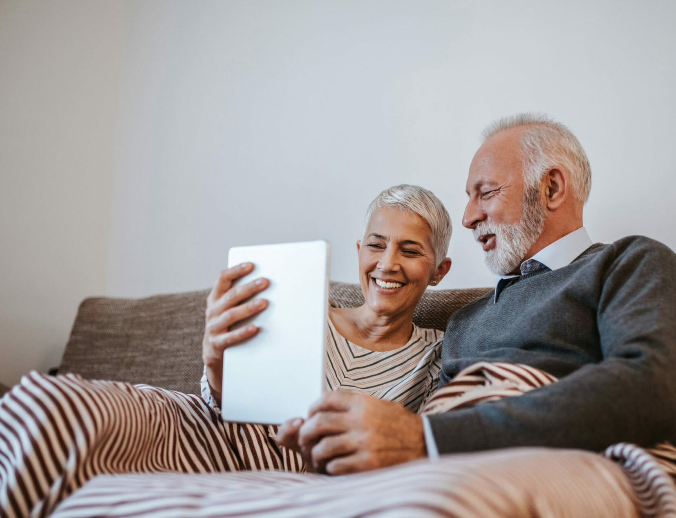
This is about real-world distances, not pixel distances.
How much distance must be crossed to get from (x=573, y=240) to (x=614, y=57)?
66 cm

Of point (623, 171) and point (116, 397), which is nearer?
point (116, 397)

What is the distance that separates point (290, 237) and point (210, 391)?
1039 mm

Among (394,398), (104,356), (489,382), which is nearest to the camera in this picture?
(489,382)

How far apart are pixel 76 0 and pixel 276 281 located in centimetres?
230

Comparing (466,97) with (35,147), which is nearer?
(466,97)

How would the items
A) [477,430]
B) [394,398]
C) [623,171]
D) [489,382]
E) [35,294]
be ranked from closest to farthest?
[477,430] < [489,382] < [394,398] < [623,171] < [35,294]

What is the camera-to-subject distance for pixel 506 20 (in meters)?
1.71

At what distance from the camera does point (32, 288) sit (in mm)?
2258

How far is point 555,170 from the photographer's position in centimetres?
130

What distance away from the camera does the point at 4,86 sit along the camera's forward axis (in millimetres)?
2173

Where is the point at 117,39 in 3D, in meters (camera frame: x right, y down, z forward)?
(-1.11, -1.11, 2.69)

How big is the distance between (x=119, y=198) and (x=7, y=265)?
0.61m

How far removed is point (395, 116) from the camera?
1894 mm

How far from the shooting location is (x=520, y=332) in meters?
1.06

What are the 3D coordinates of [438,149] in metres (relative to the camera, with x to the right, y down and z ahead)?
(0.33, -0.36, 1.79)

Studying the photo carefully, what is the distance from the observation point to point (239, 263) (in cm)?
100

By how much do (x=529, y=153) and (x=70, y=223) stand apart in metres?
2.03

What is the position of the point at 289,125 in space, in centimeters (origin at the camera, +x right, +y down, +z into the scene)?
(-19, -53, 215)

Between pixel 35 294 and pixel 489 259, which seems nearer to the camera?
pixel 489 259

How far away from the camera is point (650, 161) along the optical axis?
57.5 inches

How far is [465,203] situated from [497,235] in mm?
440

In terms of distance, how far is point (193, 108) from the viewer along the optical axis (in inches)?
95.7
